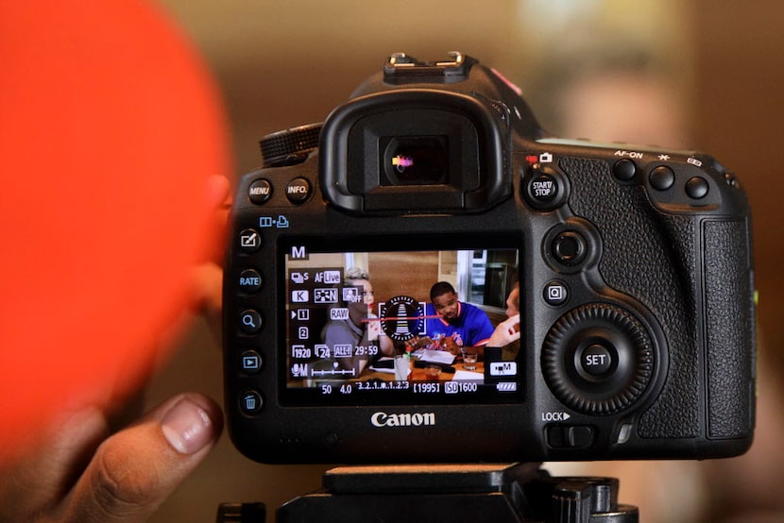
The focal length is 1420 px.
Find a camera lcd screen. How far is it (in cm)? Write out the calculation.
Position in the image: (398, 320)
Opposite edges: (281, 322), (515, 311)
Size in the image = √((515 - 281)² + (322 - 311)²) = 234 px
True size ≈ 6.8 cm
Depth = focal length · true size / size in the image = 1420 · 6.8 / 234 = 41.3 cm
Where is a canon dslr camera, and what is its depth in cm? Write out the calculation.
Position in the image: (492, 242)
Opposite edges: (228, 264), (753, 313)
Size in the image = √((753 - 228)² + (313 - 264)²) = 527 px
True size ≈ 15.3 cm
Depth = focal length · true size / size in the image = 1420 · 15.3 / 527 = 41.2 cm
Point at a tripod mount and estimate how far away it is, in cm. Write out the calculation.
Position in the image: (450, 497)
Opposite edges: (220, 506), (637, 509)
Size in the image = √((637 - 220)² + (509 - 506)²) = 417 px
True size ≈ 11.7 cm
Depth = focal length · true size / size in the image = 1420 · 11.7 / 417 = 39.8 cm
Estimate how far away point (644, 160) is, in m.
0.41
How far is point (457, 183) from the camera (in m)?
0.41
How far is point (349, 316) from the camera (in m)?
0.41
